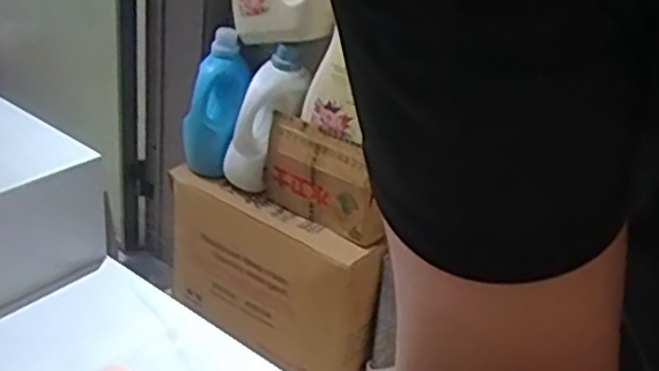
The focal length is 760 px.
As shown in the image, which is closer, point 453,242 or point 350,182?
point 453,242

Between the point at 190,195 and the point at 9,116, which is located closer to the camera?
the point at 9,116

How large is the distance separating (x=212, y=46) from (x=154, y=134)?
409 millimetres

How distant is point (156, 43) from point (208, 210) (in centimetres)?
53.6

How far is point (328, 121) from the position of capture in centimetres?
146.3

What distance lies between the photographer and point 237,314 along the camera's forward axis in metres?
1.584

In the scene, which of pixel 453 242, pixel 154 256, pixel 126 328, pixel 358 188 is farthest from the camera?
pixel 154 256

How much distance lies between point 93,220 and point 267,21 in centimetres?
93.2

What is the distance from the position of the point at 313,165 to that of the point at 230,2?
445 millimetres

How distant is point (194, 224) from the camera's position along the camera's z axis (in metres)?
1.592

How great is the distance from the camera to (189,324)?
0.594m

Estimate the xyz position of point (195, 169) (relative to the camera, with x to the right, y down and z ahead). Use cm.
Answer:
(-28.6, -3.5, 163.2)

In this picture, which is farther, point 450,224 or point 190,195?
point 190,195

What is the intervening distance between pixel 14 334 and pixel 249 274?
0.996m

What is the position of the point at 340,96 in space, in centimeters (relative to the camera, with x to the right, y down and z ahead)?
(2.1, -17.1, 147.0)

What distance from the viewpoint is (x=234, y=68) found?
64.66 inches

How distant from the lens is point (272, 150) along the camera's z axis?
1.522 meters

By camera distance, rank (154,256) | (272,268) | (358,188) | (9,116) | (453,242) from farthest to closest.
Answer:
(154,256), (272,268), (358,188), (9,116), (453,242)

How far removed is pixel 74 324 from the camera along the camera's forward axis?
1.916 ft

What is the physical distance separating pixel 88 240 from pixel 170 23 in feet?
4.342

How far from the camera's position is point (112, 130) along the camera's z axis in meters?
2.227

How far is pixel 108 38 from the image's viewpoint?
2.313 metres

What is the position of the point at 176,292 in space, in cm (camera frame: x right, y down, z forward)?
(-34.1, 23.9, 169.4)
